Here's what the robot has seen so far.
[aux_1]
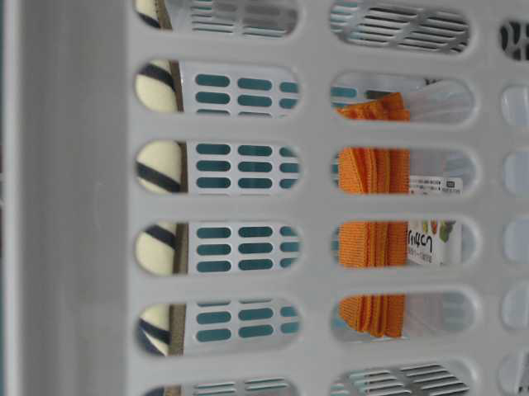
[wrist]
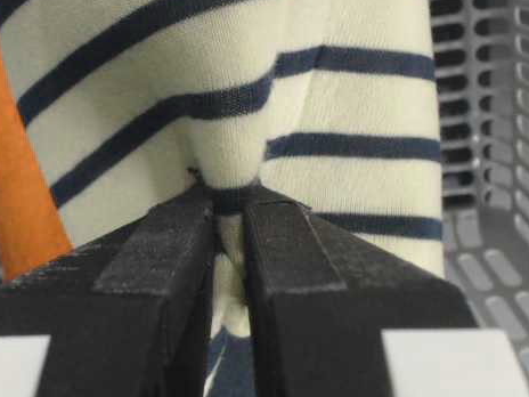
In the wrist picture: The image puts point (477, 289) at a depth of 404 millimeters.
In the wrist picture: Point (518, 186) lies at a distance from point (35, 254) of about 259 millimeters.
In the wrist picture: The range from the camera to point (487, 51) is 403 millimeters.
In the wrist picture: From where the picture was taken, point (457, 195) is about 436 millimeters away.
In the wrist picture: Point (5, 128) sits 309 millimeters from the camera.
